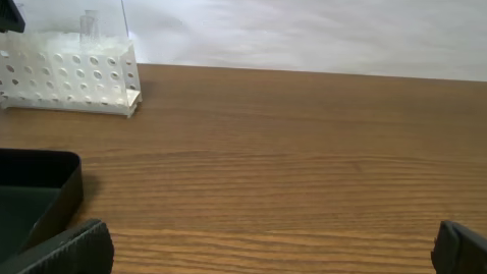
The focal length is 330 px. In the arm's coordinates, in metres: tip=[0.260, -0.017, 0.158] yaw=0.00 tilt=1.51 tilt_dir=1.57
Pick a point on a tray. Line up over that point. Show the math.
Tray: at (8, 197)
Where the gripper would land: below the picture
Offset right in the picture ≈ -0.250 m
Offset up in the picture ≈ 0.173 m
Picture right, in the arm's axes = (cos(yaw), sin(yaw)) = (cos(0.00), sin(0.00)) = (1.000, 0.000)
Picture up, in the arm's axes = (-sin(yaw), cos(yaw)) = (0.000, 1.000)
Move = offset right · picture right + offset up · picture up = -0.250 · (1.000, 0.000) + 0.173 · (0.000, 1.000) = (-0.250, 0.173) m
Target = tip + move = (0.260, -0.017) + (-0.250, 0.173) = (0.010, 0.156) m
Length of the move = √((-0.250)² + 0.173²) = 0.304 m
Already lined up (within 0.02 m)? 0.304 ≥ 0.02, so no
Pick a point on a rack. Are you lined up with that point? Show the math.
Rack: at (60, 78)
Where the gripper would land: below the picture
Offset right in the picture ≈ -0.271 m
Offset up in the picture ≈ 0.330 m
Picture right, in the arm's axes = (cos(yaw), sin(yaw)) = (cos(0.00), sin(0.00)) = (1.000, 0.000)
Picture up, in the arm's axes = (-sin(yaw), cos(yaw)) = (0.000, 1.000)
Move = offset right · picture right + offset up · picture up = -0.271 · (1.000, 0.000) + 0.330 · (0.000, 1.000) = (-0.271, 0.330) m
Target = tip + move = (0.260, -0.017) + (-0.271, 0.330) = (-0.011, 0.313) m
Length of the move = √((-0.271)² + 0.330²) = 0.427 m
Lined up (within 0.02 m)? 0.427 ≥ 0.02, so no
